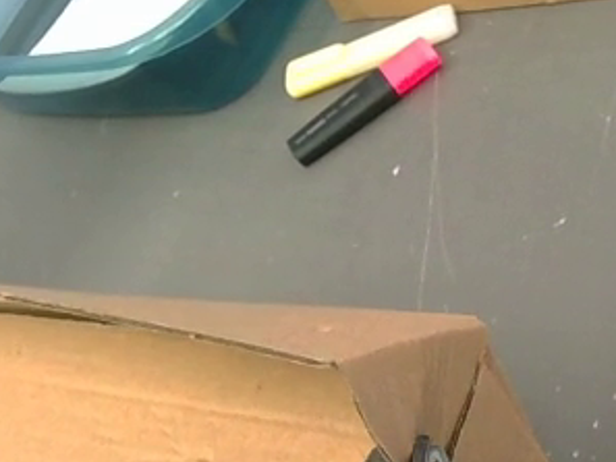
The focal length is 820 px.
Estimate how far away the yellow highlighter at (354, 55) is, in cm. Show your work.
Actual size ≈ 11.7 cm
Edge pixels: (285, 83), (455, 16)
Size in the image = √((455 - 285)² + (83 - 16)²) = 183 px
Depth = focal length · actual size / size in the image = 820 · 11.7 / 183 = 52.4 cm
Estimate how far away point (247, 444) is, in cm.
18.8
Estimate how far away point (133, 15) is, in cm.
60.6
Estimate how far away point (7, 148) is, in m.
0.668
